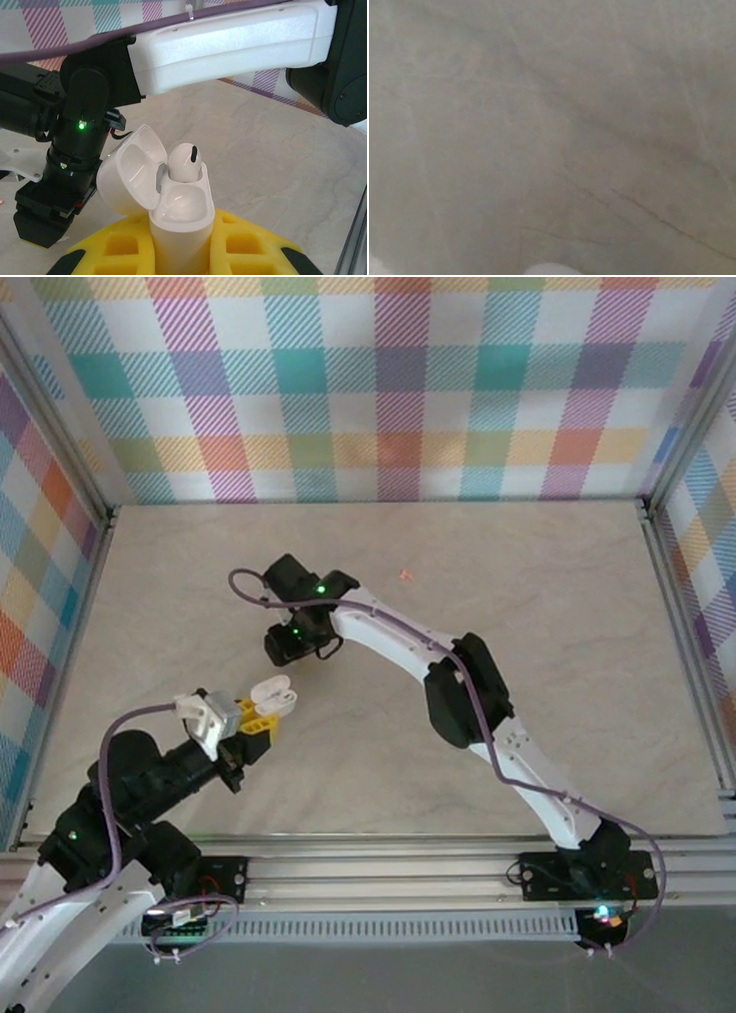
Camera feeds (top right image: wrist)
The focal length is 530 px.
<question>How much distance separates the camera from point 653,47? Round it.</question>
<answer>10 centimeters</answer>
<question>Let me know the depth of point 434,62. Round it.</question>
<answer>11 centimeters</answer>
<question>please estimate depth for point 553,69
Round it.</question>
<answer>11 centimeters</answer>
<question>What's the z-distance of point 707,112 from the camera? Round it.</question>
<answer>10 centimeters</answer>
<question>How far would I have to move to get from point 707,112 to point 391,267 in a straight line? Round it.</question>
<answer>8 centimeters</answer>
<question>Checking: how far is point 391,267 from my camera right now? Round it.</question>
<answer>12 centimeters</answer>
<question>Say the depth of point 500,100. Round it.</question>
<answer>11 centimeters</answer>
